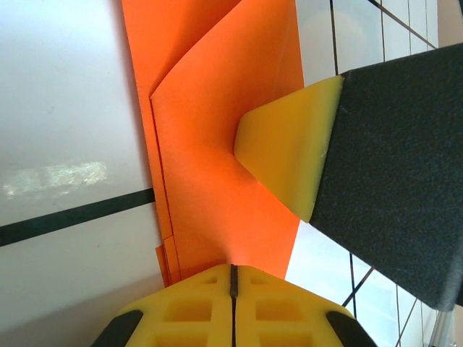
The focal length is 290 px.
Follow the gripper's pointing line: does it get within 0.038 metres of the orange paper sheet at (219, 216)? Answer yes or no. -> Yes.
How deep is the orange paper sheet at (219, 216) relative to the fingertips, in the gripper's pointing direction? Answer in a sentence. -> Along the gripper's pointing direction, the orange paper sheet at (219, 216) lies ahead of the fingertips by 12 millimetres.
